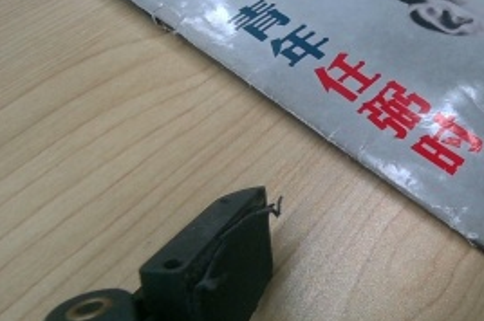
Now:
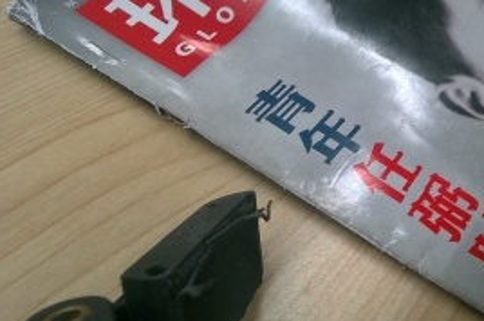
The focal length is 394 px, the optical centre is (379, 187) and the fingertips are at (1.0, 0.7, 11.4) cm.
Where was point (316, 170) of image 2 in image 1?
[280, 71]
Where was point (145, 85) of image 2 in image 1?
out of view
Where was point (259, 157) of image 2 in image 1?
[231, 58]
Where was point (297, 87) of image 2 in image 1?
[276, 5]
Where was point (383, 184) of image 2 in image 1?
[339, 86]
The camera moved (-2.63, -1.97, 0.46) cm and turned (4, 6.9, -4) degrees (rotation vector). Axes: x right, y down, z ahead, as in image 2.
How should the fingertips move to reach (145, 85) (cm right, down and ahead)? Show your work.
Match in image 1: out of view, so can't triangulate
Depth by eye: about 12.7 cm
Right of the camera = (x - centre x) * depth / focal length = (145 - 379) * 12.7 / 394 = -7.5 cm
Down from the camera = (y - centre y) * depth / focal length = (85 - 187) * 12.7 / 394 = -3.3 cm
Offset = (right, down, depth) - fingertips = (-7.5, -3.3, 12.7) - (1.0, 0.7, 11.4) = (-8.5, -4.0, 1.3) cm
Between the fingers? no
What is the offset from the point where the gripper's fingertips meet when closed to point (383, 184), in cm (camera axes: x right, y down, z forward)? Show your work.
Match in image 1: (339, 86)
Lens distortion: small
Corrected for the turn = (339, 86) rotated by (-4, -6.9, 4) degrees = (298, 109)
Parallax in x = 298 - 383 = -85 px
Pixels from centre = 298 - 379 = -81 px
Depth = (focal length * move right - pixels from centre * move ahead) / parallax = (394 * (-2.63) - (-81) * 0.46) / (-85) = (-1036.22 - (-37.26)) / (-85) = -998.96 / (-85) = 11.8 cm
Right of the camera = (x - centre x) * depth / focal length = (383 - 379) * 11.8 / 394 = 0.1 cm
Down from the camera = (y - centre y) * depth / focal length = (184 - 187) * 11.8 / 394 = -0.1 cm
Offset = (right, down, depth) - fingertips = (0.1, -0.1, 11.8) - (1.0, 0.7, 11.4) = (-0.9, -0.8, 0.4) cm
Between the fingers? maybe
